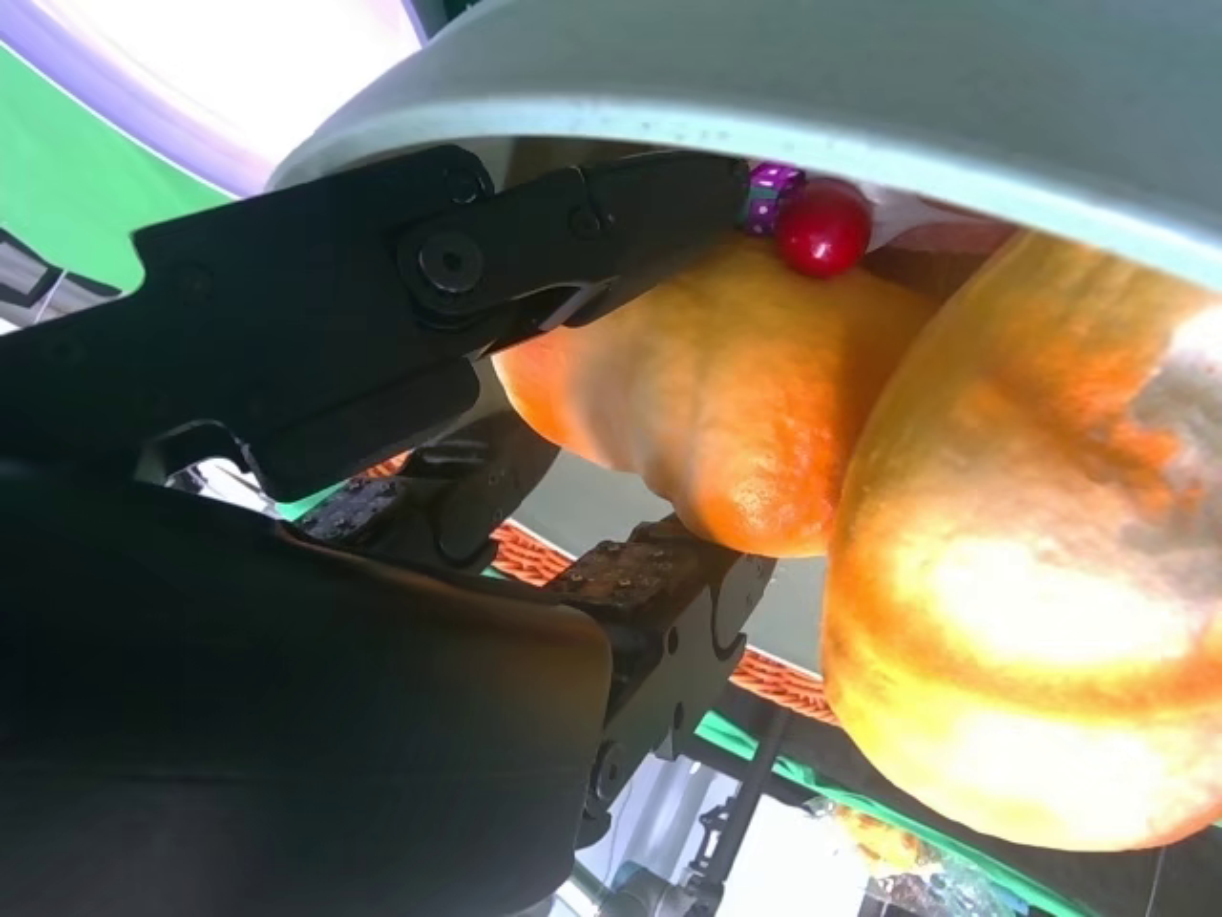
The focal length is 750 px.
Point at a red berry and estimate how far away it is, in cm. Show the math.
Pixel: (825, 220)
Edges: (790, 265), (860, 195)
Apparent span = sqrt((860 - 790)^2 + (265 - 195)^2) = 99 px
Real span ≈ 1.3 cm
Distance = focal length * real span / apparent span = 750 * 1.3 / 99 = 9.8 cm
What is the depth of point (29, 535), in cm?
5.1
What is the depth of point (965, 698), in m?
0.085
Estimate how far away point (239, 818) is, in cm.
5.5
